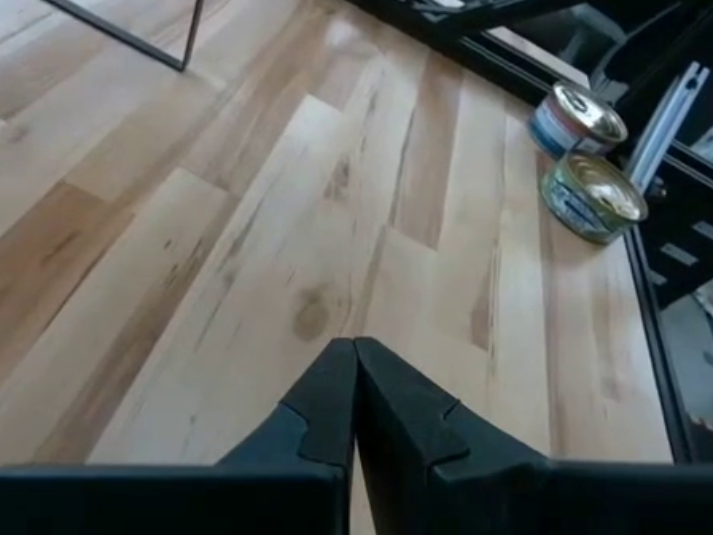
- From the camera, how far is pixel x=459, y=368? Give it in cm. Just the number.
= 30.6
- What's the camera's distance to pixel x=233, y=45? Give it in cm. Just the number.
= 40.6
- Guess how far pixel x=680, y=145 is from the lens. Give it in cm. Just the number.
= 65.5
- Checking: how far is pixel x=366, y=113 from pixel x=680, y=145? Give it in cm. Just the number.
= 44.2
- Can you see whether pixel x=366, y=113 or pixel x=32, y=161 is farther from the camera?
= pixel x=366, y=113
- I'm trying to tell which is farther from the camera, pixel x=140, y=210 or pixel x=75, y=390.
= pixel x=140, y=210
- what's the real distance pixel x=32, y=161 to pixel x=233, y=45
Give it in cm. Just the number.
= 20.5
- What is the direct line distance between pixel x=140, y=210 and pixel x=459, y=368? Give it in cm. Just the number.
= 20.1
